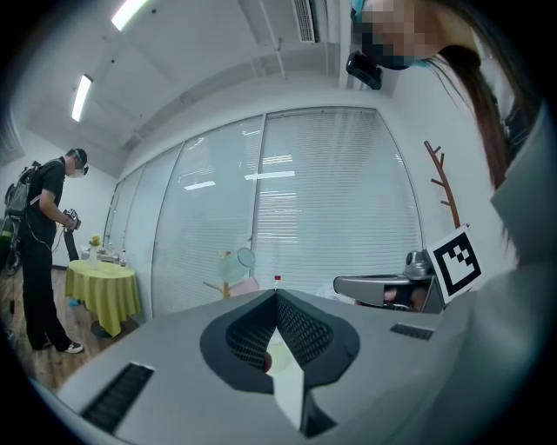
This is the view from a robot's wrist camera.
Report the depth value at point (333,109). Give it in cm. 94.1 centimetres
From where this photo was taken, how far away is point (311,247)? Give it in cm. 73.2 centimetres
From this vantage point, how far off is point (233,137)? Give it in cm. 109.1 centimetres
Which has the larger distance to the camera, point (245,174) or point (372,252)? Point (245,174)
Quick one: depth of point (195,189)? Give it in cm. 103.3 centimetres
